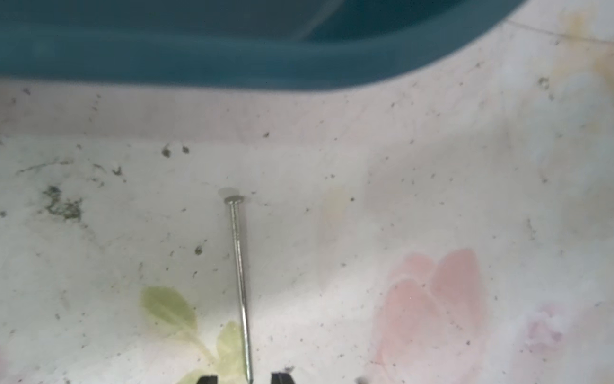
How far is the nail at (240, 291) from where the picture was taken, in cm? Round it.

12 cm

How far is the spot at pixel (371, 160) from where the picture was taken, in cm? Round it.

12 cm

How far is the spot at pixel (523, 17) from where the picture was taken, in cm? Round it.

13 cm

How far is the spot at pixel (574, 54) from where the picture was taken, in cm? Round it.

14 cm

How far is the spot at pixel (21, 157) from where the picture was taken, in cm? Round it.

9 cm

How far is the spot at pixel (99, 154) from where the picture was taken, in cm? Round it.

9 cm

